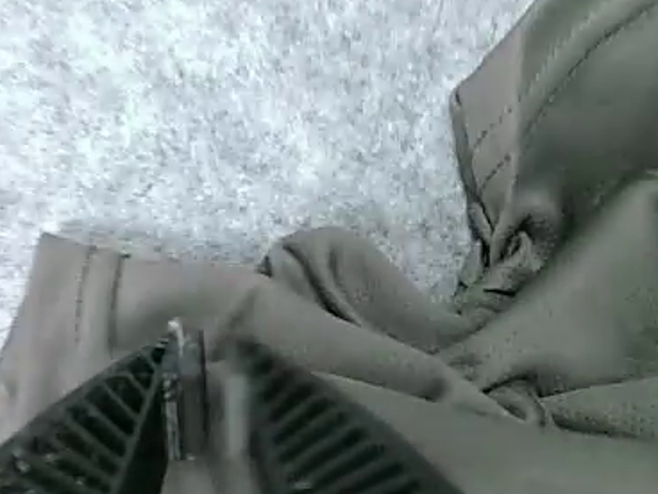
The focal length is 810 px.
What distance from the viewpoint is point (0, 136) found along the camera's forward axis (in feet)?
0.566

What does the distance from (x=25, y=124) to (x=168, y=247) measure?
0.042 meters

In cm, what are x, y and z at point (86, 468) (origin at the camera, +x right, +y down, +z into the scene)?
(-2.9, 2.6, 9.5)

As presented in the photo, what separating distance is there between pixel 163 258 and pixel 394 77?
65 millimetres

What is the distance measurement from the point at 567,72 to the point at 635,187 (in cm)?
2.6

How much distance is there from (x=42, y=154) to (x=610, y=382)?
0.425 feet

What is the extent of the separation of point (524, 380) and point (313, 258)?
0.166 ft

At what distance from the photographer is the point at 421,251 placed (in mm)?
186

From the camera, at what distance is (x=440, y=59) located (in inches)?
7.09

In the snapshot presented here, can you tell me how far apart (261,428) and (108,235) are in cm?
8.6

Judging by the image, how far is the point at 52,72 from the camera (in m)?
0.171

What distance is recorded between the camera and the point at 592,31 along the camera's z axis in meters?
0.168

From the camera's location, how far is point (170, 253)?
18.0 centimetres

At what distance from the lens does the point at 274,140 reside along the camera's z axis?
179 mm

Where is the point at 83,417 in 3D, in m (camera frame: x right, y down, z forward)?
(-0.032, 0.023, 0.106)

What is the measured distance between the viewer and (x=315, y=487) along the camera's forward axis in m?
0.095

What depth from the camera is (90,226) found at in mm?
177

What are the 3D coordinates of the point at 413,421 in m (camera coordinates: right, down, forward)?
(0.017, 0.035, 0.166)
